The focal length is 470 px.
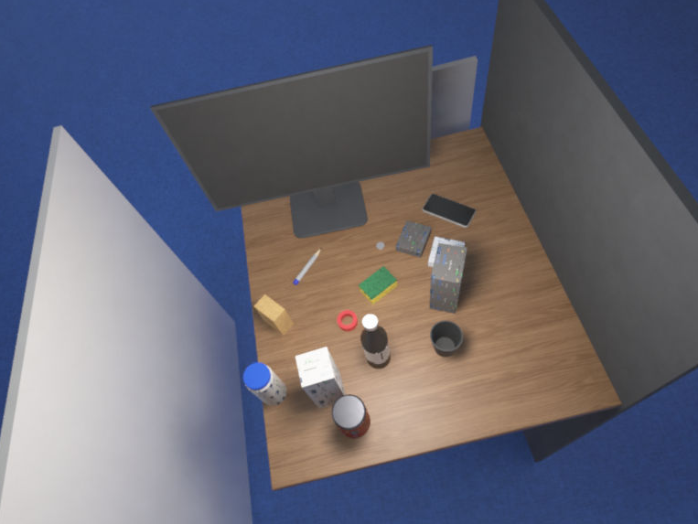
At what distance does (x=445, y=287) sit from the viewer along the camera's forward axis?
1082 mm

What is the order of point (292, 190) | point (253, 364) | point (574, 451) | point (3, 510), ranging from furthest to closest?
point (574, 451) → point (292, 190) → point (253, 364) → point (3, 510)

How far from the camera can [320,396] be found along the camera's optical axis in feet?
3.409

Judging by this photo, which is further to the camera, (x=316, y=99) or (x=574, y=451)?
(x=574, y=451)

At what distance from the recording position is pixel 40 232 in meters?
1.022

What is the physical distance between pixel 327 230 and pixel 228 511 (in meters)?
1.066

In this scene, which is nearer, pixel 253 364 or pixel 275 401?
pixel 253 364

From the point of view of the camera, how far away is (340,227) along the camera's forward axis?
4.455 ft

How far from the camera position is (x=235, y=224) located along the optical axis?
2.608m

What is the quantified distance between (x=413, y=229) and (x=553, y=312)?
414 mm

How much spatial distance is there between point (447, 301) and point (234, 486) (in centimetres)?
118.1

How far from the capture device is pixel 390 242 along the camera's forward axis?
4.337 ft

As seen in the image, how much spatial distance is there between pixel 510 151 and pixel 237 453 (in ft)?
4.955

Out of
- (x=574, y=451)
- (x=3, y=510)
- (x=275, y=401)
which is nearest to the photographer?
(x=3, y=510)

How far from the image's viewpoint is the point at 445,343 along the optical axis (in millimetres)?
1155

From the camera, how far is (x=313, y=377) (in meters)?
0.960

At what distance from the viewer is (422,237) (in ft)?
4.218

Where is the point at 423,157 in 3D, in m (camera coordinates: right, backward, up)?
(0.200, -1.270, 0.281)

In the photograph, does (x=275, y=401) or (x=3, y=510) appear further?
(x=275, y=401)

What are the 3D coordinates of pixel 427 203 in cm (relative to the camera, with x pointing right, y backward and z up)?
(22.7, -136.1, 16.9)

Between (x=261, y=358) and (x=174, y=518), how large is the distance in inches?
20.19

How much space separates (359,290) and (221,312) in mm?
1085

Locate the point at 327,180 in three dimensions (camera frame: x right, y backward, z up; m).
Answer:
(-0.057, -1.289, 0.223)
